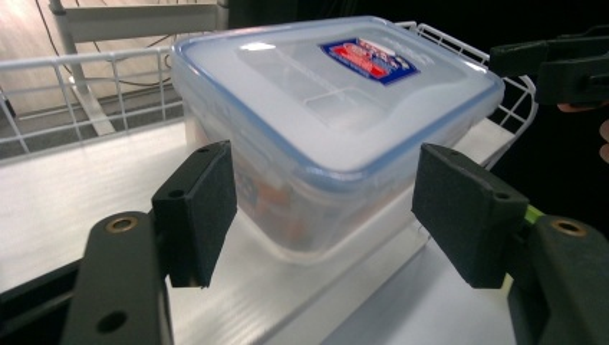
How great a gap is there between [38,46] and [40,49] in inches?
1.25

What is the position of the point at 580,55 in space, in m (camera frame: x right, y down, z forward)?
(0.200, -0.085, 0.224)

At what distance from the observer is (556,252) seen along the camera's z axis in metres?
0.063

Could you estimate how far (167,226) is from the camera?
0.077 m

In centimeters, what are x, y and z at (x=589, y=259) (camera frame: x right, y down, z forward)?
(5.6, 1.7, 6.1)

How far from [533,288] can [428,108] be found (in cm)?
13.2

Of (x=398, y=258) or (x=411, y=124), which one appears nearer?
(x=411, y=124)

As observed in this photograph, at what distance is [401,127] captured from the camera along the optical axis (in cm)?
16.5

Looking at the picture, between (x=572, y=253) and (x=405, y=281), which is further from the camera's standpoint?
(x=405, y=281)

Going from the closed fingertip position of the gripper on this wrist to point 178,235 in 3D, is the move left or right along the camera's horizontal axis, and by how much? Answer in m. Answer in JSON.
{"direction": "left", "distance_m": 0.041}

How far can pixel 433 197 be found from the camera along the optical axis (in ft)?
0.336

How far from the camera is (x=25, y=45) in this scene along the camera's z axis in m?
1.611

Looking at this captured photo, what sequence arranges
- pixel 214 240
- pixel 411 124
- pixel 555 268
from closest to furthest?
pixel 555 268 → pixel 214 240 → pixel 411 124

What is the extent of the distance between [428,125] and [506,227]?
10.2cm

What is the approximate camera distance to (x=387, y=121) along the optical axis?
16.7 centimetres

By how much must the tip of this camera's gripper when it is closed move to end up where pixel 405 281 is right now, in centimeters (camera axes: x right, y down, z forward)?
(12.0, 13.8, 28.9)

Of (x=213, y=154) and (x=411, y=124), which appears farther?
(x=411, y=124)

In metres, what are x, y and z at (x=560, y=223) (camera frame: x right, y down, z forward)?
(0.058, 0.012, 0.071)

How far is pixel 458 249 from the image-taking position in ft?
0.294

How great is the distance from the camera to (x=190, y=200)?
0.249 ft

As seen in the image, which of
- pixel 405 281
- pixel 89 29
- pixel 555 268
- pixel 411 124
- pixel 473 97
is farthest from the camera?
pixel 89 29

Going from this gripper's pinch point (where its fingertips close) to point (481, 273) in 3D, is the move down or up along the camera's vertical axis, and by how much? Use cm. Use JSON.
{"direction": "down", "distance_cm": 2.5}

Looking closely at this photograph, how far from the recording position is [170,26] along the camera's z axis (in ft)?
4.863

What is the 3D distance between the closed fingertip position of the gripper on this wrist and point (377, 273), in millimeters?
307

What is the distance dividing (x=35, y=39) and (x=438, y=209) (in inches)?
89.29

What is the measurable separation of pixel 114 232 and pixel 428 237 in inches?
17.36
